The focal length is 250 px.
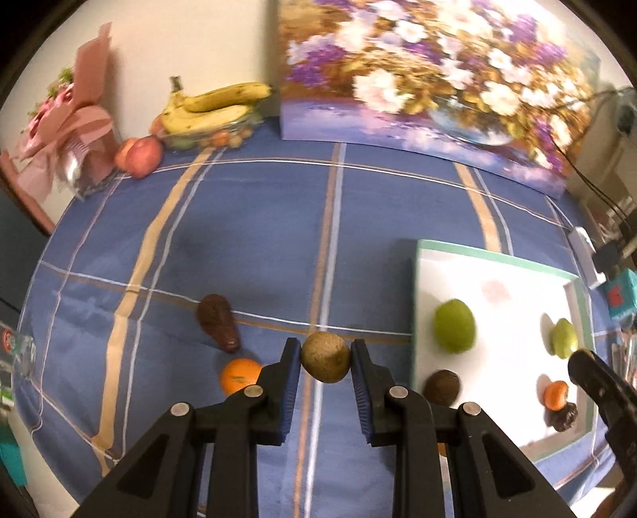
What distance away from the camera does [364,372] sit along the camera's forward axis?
0.086 metres

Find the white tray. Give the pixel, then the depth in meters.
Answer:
(497,263), 0.235 meters

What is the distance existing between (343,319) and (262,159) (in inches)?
10.40

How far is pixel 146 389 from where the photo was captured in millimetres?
185

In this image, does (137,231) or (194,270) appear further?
(137,231)

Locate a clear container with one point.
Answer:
(199,141)

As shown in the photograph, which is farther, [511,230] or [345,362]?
[511,230]

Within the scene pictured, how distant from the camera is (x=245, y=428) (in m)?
0.059

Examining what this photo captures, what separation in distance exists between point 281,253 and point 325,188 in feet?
0.359

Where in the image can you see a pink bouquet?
(76,132)

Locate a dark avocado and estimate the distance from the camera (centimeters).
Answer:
(217, 321), 19.8 centimeters

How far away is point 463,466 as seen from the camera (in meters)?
0.046

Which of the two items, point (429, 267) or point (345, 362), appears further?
point (429, 267)

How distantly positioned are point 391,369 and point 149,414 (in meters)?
0.244

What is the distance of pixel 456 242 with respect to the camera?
25.8 cm

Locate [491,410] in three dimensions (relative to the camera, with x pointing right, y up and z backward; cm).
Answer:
(17.1, -13.1, -17.6)

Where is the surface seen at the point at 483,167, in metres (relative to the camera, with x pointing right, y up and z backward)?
(0.291, 0.203, -0.333)

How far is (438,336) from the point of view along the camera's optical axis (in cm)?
20.8

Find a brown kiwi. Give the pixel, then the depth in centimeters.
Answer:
[325, 357], 10.8 centimeters

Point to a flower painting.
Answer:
(430, 80)

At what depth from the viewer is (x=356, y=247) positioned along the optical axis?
0.258 metres

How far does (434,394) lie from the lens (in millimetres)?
166

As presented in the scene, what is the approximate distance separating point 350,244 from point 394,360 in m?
0.128
